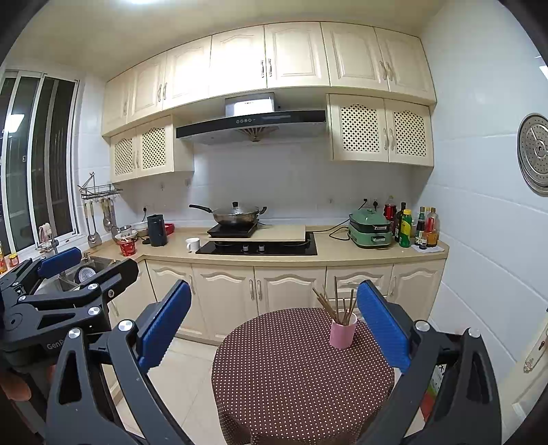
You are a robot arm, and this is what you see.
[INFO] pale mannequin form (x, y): not in the image
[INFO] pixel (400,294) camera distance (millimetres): 1085
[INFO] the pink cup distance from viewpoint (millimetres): 559
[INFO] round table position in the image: (301,377)
